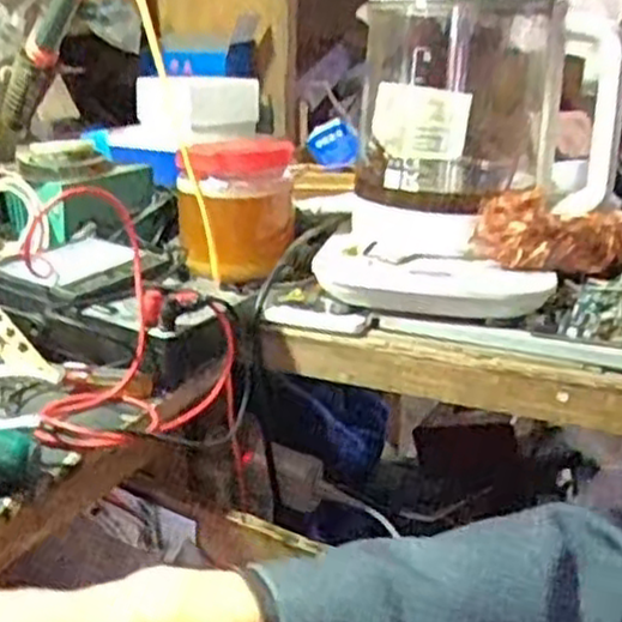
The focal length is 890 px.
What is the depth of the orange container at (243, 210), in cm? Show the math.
Endpoints: (236, 137), (236, 284)
Actual size ≈ 11.4 cm
Size in the image = 284 - 137 = 147 px
Distance from the camera = focal length * actual size / size in the image = 890 * 11.4 / 147 = 69.0 cm
